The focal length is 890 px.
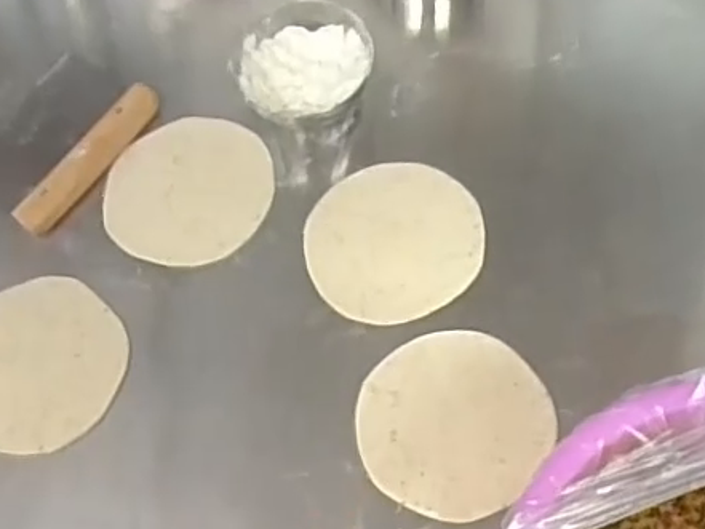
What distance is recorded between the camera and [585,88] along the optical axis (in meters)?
0.700

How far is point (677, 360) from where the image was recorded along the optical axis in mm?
629

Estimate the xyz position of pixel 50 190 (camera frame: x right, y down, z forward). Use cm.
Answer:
(-23.7, -5.8, 69.8)

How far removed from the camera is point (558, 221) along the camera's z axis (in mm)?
674

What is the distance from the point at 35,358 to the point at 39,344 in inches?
0.47

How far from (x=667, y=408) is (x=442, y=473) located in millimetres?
164

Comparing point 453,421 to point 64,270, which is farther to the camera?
point 64,270

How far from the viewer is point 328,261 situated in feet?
2.197

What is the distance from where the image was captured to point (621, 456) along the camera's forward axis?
1.617 ft

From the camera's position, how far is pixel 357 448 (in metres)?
0.606

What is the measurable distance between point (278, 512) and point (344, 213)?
229mm

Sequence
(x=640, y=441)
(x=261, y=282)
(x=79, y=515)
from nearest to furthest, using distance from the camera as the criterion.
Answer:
(x=640, y=441) < (x=79, y=515) < (x=261, y=282)

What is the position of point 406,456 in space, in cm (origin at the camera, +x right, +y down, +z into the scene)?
(3.7, 13.0, 60.1)

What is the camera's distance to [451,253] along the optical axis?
666 millimetres

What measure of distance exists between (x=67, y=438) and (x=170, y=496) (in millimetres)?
85

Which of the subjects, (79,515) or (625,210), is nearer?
(79,515)

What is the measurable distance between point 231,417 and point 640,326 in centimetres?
30.2

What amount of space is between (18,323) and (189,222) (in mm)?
147

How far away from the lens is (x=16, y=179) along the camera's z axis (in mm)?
737

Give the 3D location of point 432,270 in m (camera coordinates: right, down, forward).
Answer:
(0.060, 0.005, 0.660)

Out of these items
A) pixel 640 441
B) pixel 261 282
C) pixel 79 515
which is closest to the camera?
pixel 640 441

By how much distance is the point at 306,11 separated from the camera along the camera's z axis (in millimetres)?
709

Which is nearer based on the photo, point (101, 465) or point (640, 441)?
point (640, 441)
